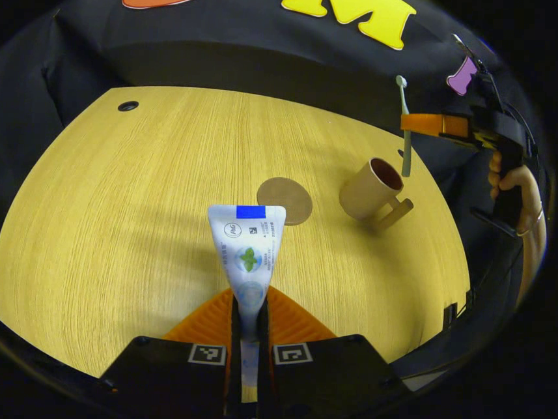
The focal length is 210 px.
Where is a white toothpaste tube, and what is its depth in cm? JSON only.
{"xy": [247, 247], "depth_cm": 11.4}
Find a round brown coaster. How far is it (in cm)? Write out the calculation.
Position in the image: (284, 200)
Edges: (263, 181), (309, 217)
Size in the image = √((309 − 263)² + (217 − 181)²) = 58 px
Real size ≈ 9.6 cm
Depth = focal length × real size ÷ size in the image = 210 × 9.6 ÷ 58 = 34.8 cm
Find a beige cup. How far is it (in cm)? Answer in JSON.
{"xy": [372, 188], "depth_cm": 28.9}
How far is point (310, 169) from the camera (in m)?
0.389
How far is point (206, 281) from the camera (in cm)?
22.8
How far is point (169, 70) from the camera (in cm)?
48.1
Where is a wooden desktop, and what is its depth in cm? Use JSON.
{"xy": [129, 215], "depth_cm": 25.0}
